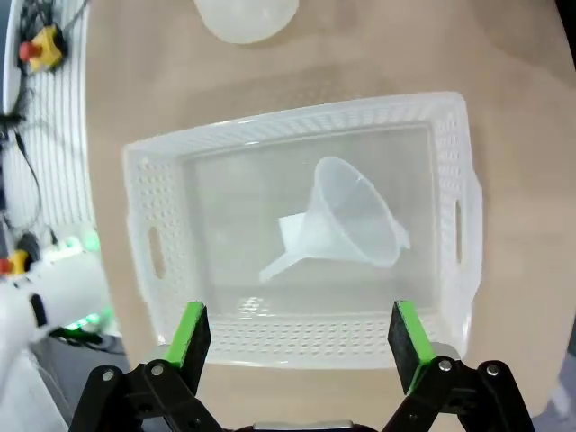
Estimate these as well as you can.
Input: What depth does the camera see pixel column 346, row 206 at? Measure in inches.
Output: Roughly 12.0 inches.
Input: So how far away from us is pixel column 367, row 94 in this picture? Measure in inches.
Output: Roughly 11.2 inches.
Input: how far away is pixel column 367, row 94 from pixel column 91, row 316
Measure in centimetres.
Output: Roughly 60.7 centimetres.
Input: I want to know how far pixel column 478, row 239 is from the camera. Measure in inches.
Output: Roughly 8.5 inches.
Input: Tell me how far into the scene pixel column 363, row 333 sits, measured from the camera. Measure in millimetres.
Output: Roughly 293 millimetres.
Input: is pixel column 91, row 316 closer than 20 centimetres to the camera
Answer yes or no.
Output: No.
